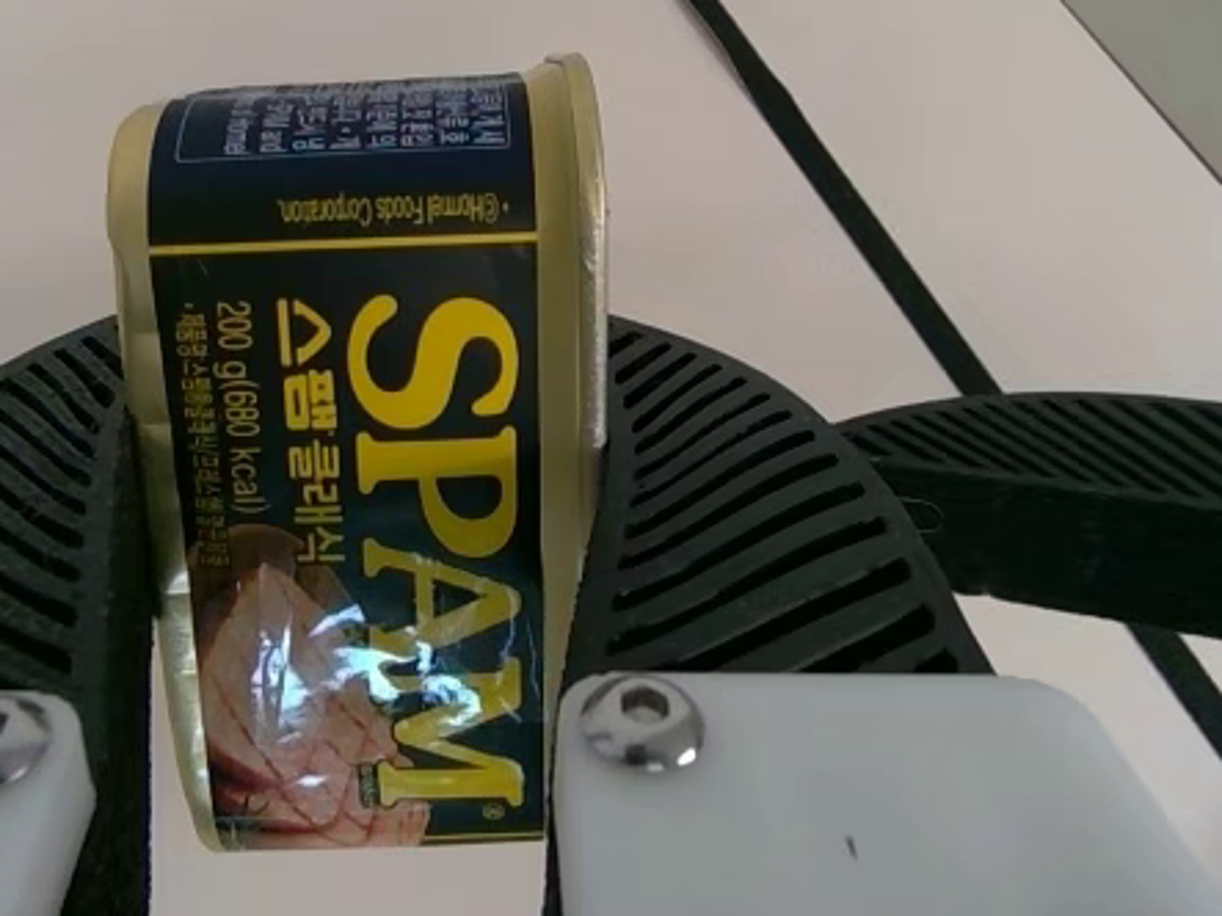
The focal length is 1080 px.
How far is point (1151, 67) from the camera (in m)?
0.663
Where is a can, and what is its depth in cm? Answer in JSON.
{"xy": [365, 285], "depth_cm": 10.7}
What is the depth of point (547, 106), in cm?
10.8
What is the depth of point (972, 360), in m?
0.464
